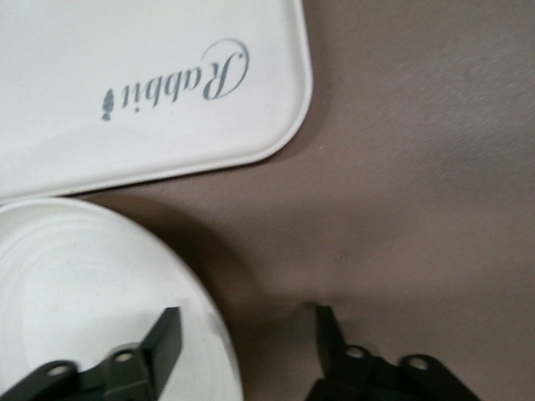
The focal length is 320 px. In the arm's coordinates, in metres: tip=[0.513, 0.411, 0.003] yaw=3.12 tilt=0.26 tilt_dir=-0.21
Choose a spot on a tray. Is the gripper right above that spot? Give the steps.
Tray: at (150, 83)
Going straight down, the gripper lands at: (250, 316)
Error right in the picture ~ -0.050 m
Error up in the picture ~ 0.121 m
Picture right, in the arm's axes = (cos(yaw), sin(yaw)) = (cos(3.12), sin(3.12)) = (-1.000, 0.022)
Picture up, in the arm's axes = (-sin(yaw), cos(yaw)) = (-0.022, -1.000)
Move = error right * picture right + error up * picture up = -0.050 * (-1.000, 0.022) + 0.121 * (-0.022, -1.000) = (0.047, -0.122) m
Target = tip + move = (0.513, 0.411) + (0.047, -0.122) = (0.560, 0.289) m
Distance to move = sqrt(0.047**2 + (-0.122)**2) = 0.131 m
Lined up (within 0.02 m)? 0.131 >= 0.02, so no
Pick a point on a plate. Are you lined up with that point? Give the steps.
Plate: at (92, 284)
Going straight down, the gripper lands at: (250, 316)
Error right in the picture ~ -0.084 m
Error up in the picture ~ 0.016 m
Picture right, in the arm's axes = (cos(yaw), sin(yaw)) = (cos(3.12), sin(3.12)) = (-1.000, 0.022)
Picture up, in the arm's axes = (-sin(yaw), cos(yaw)) = (-0.022, -1.000)
Move = error right * picture right + error up * picture up = -0.084 * (-1.000, 0.022) + 0.016 * (-0.022, -1.000) = (0.084, -0.018) m
Target = tip + move = (0.513, 0.411) + (0.084, -0.018) = (0.597, 0.393) m
Distance to move = sqrt(0.084**2 + (-0.018)**2) = 0.086 m
Lined up (within 0.02 m)? 0.086 >= 0.02, so no
